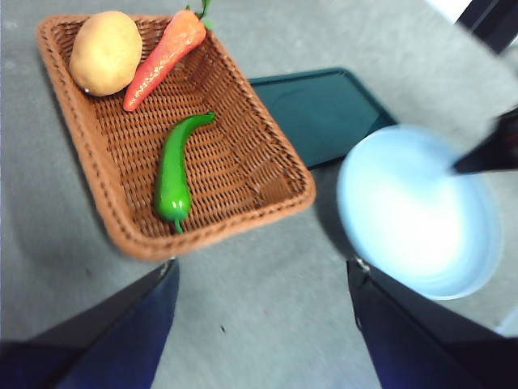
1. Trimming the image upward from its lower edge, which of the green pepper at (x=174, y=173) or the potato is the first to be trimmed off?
The green pepper
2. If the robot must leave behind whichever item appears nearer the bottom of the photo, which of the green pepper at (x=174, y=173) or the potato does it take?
The potato
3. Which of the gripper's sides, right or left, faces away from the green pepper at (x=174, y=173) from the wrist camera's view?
Right
